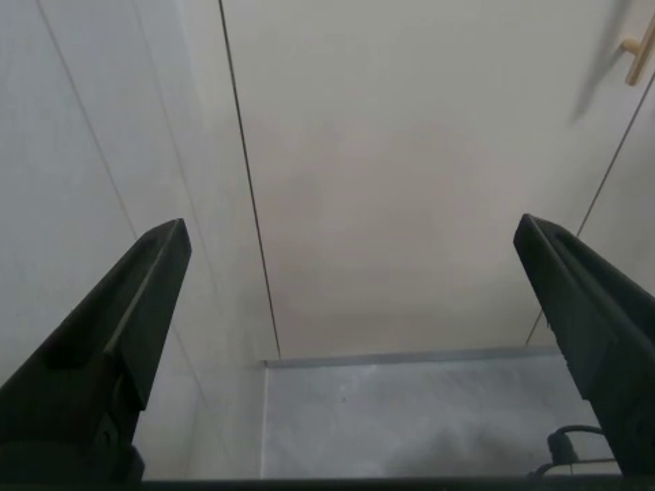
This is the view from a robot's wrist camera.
Input: What's the as-the-crow-flies distance from the pale cabinet panel at pixel (x=418, y=162) to pixel (x=464, y=272)?
Output: 200 millimeters
Input: The pale cabinet panel at pixel (x=418, y=162) — depth?
Output: 510 millimeters
Input: Tell me how far into the scene pixel (x=501, y=82) sits, measured from the camera.
Output: 453 millimeters
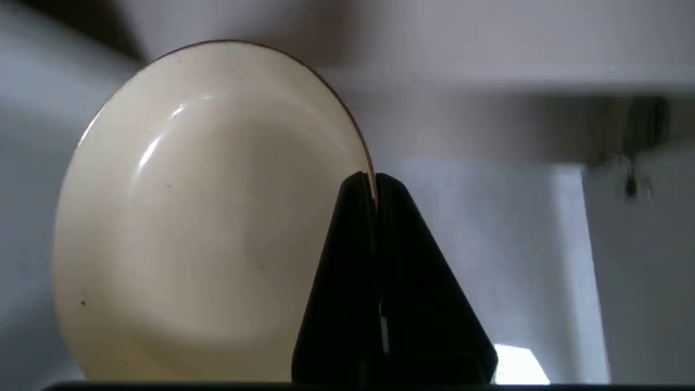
Input: What's the as-the-crow-flies distance from pixel (x=188, y=134) to pixel (x=681, y=143)?
Output: 371 millimeters
Input: Pixel (x=657, y=169) — depth?
Output: 303 millimeters
Input: Tell me how far into the scene pixel (x=211, y=120) sits, measured from the camera.
Output: 176 millimeters
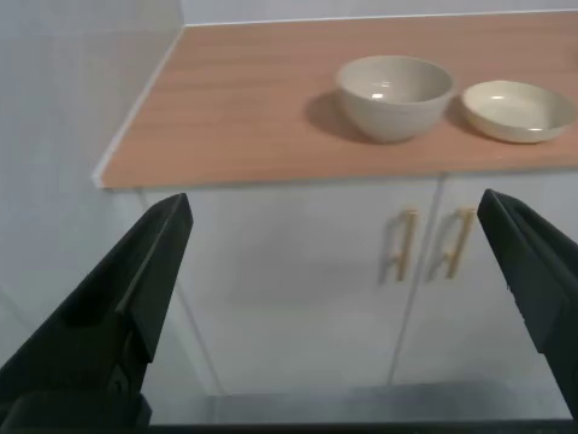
Input: What's the as-the-crow-flies distance from the cream bowl at pixel (x=393, y=93) to the shallow cream dish at pixel (x=517, y=109)?
Output: 153 millimeters
Input: The cream bowl at pixel (x=393, y=93) — depth?
Output: 510 millimeters
Input: Tell me how far into the scene the shallow cream dish at pixel (x=517, y=109) sits, measured from the camera.
Output: 462 millimeters
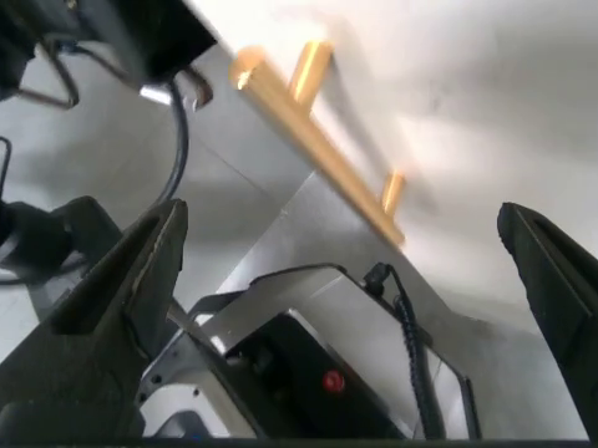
Input: What's the as-the-crow-flies distance from pixel (x=131, y=132) to pixel (x=328, y=260)?
Output: 464 millimeters
Input: Pixel (x=361, y=396) — depth?
Output: 578 millimeters
Input: Tell me how far into the scene pixel (x=527, y=422) sits, measured from the camera.
Output: 618 millimeters
